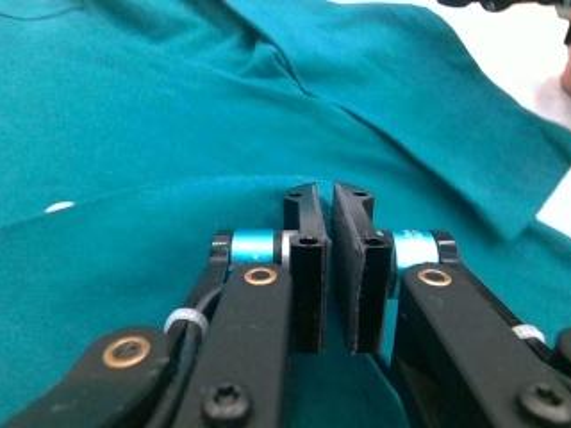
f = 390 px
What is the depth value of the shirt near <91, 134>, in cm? Approx. 17.6cm.
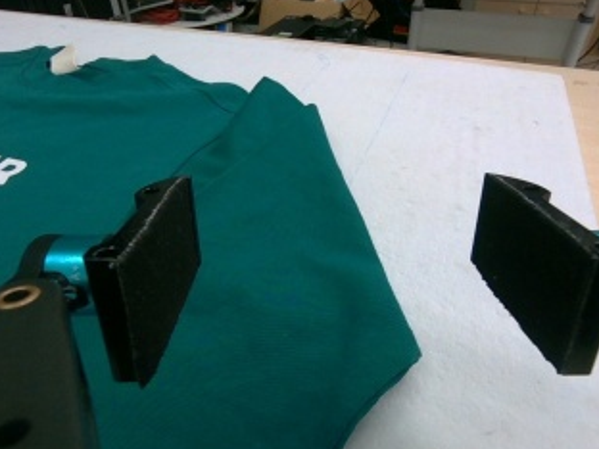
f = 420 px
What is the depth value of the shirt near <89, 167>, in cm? Approx. 23.7cm.
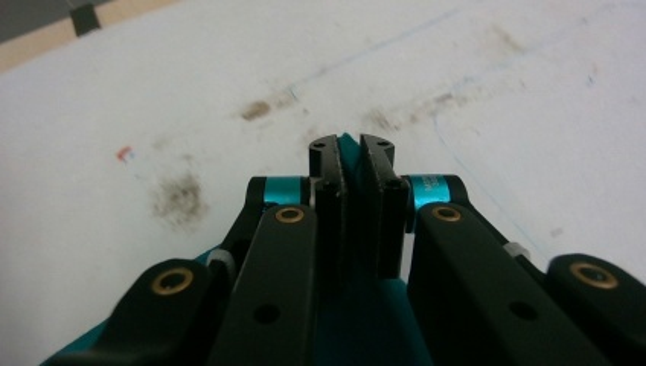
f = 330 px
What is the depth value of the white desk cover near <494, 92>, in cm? Approx. 18.2cm.
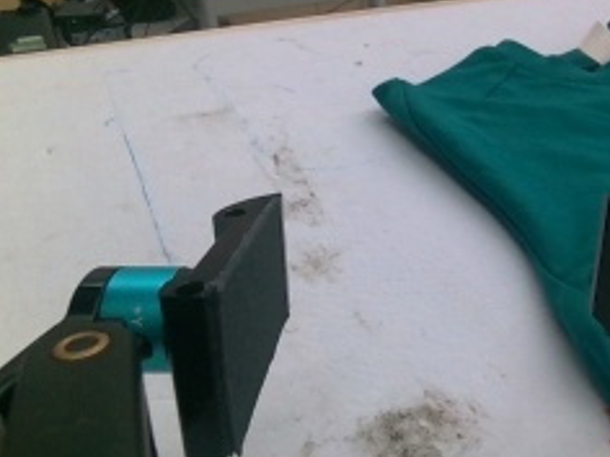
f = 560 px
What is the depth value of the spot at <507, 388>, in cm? Approx. 15.1cm.
